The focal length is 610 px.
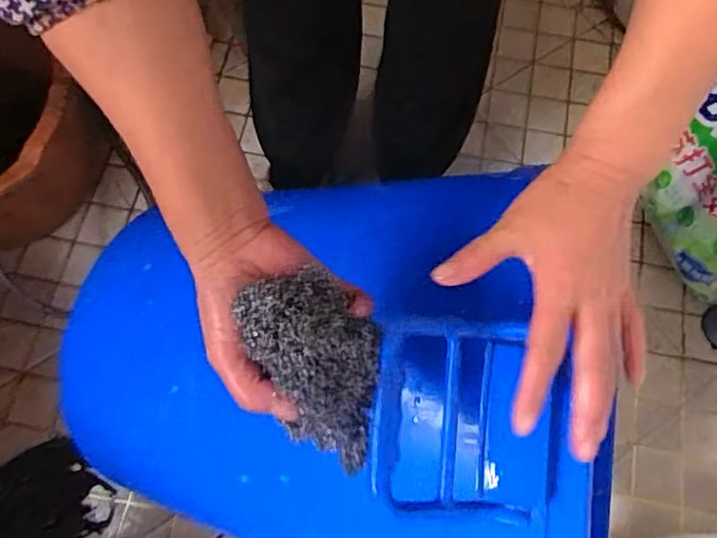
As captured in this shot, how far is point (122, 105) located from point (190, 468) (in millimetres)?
374

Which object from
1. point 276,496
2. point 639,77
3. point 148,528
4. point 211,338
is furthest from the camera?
point 148,528

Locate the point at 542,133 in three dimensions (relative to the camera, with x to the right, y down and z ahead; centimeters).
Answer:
(33.7, -25.0, 106.9)

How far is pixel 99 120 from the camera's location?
42.01 inches

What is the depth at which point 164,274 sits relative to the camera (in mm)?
640

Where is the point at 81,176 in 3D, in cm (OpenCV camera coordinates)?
(-48.1, -16.7, 107.1)

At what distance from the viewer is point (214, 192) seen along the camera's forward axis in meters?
0.34

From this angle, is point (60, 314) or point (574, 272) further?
point (60, 314)

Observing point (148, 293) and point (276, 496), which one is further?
point (148, 293)

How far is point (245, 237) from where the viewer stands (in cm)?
35.3

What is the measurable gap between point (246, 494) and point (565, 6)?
1.05 meters

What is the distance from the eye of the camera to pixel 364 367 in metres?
0.34

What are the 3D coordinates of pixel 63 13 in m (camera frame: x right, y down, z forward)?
(-0.140, -0.122, 0.283)

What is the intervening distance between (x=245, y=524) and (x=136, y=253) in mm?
297

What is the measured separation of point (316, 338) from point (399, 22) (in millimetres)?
453

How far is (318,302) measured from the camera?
0.34m

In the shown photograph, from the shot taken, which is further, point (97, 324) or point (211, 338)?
point (97, 324)

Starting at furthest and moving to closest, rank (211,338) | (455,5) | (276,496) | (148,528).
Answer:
(148,528) > (455,5) > (276,496) > (211,338)

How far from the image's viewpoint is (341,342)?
1.112ft

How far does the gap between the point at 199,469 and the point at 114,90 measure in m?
0.38

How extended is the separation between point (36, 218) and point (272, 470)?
71.5 centimetres

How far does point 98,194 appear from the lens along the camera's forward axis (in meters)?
1.06

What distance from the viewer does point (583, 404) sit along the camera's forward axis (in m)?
0.33
